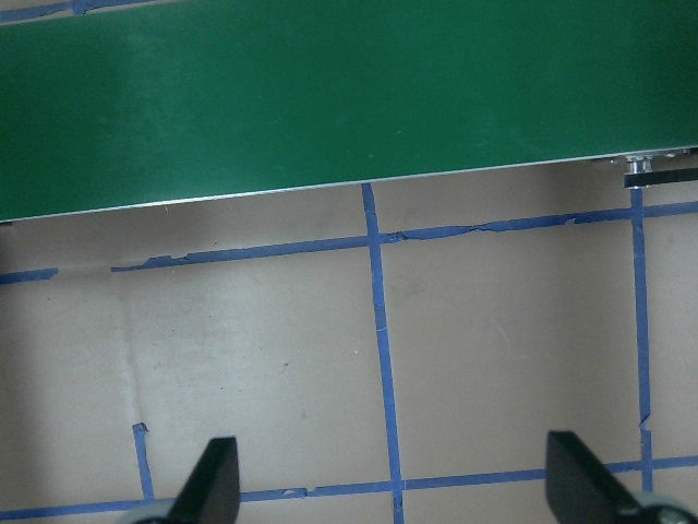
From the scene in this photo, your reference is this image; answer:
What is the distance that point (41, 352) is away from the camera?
49.2 cm

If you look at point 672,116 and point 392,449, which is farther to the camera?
point 392,449

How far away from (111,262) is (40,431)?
0.189m

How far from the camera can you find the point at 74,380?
0.494m

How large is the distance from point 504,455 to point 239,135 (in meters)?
0.380

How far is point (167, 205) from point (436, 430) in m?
0.334

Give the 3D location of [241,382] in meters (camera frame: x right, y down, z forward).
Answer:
(-0.108, 0.117, 0.488)

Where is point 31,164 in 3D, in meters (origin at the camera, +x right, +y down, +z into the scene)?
(-0.252, -0.076, 0.393)

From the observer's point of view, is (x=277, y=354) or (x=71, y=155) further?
(x=277, y=354)

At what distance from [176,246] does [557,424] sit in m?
0.401

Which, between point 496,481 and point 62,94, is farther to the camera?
point 496,481

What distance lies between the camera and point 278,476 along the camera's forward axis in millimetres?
497

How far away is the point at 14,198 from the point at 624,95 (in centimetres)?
47.5

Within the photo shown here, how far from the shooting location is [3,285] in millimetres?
487

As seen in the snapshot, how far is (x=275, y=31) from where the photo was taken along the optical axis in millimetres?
377

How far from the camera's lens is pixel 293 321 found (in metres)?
0.480

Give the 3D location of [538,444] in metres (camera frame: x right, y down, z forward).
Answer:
(0.177, 0.176, 0.484)

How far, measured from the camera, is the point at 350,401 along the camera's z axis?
0.487m

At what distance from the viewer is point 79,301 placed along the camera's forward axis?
48.6 cm

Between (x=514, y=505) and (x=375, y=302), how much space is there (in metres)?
0.242

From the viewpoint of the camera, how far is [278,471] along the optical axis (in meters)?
0.497
